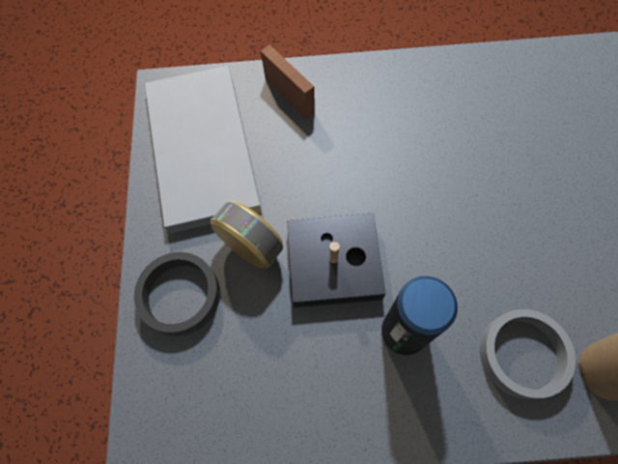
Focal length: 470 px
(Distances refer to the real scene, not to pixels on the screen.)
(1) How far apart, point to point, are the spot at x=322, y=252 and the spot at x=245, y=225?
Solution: Approx. 10.0 centimeters
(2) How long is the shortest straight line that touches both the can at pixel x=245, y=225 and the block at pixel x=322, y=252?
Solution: Approx. 0.8 centimeters
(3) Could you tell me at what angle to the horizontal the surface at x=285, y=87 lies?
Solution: Approx. 90 degrees
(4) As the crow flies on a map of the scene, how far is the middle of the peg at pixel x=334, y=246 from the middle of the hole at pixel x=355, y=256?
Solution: Approx. 2.6 centimeters
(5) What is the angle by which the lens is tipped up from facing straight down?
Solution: Approx. 22 degrees
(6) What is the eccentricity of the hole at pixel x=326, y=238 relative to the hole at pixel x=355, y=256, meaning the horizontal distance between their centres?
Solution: Approx. 4.0 centimeters
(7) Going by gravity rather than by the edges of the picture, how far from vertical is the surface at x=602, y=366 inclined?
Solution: Approx. 2 degrees
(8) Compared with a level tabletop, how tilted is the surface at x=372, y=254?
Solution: Approx. 0 degrees
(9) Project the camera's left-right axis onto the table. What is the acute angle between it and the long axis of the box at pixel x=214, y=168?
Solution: Approx. 76 degrees
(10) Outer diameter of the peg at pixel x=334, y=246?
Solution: Approx. 1.0 centimeters
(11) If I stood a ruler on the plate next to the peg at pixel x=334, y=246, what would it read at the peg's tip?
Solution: Approx. 4.1 centimeters
